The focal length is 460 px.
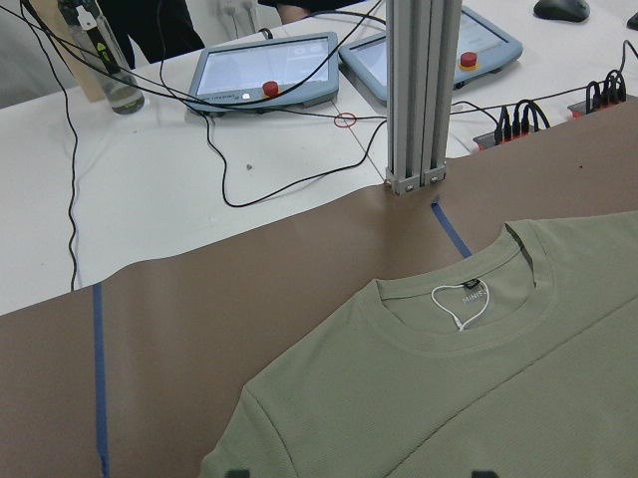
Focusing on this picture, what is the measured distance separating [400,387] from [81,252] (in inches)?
21.28

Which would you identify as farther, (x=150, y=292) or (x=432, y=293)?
(x=150, y=292)

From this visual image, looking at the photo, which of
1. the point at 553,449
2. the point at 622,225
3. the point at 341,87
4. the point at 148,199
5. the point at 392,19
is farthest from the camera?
the point at 341,87

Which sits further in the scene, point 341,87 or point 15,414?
point 341,87

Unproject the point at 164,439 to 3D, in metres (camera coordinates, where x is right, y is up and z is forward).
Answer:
(-0.139, -0.181, 0.411)

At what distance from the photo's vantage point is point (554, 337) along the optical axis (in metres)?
0.423

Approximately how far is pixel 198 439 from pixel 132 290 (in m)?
0.195

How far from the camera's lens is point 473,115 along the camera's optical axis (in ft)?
2.624

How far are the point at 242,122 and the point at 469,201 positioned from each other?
1.622ft

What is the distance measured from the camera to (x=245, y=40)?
1.035 m

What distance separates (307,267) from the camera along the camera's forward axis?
510 millimetres

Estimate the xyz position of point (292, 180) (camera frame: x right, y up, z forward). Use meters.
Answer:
(-0.045, 0.093, 0.755)

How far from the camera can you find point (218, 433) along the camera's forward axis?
40.9 centimetres

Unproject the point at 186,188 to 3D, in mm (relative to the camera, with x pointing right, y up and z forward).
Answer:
(-224, 82, 773)

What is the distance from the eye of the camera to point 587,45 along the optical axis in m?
0.886

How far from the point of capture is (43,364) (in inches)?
18.71

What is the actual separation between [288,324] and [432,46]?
0.988 feet

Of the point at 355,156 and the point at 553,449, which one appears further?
the point at 355,156

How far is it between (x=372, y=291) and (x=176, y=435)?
228 mm

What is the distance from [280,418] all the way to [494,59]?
743 millimetres

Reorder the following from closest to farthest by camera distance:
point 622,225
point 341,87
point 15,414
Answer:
point 15,414
point 622,225
point 341,87

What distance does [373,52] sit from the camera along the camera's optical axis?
0.916m

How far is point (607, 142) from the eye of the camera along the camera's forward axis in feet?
1.872
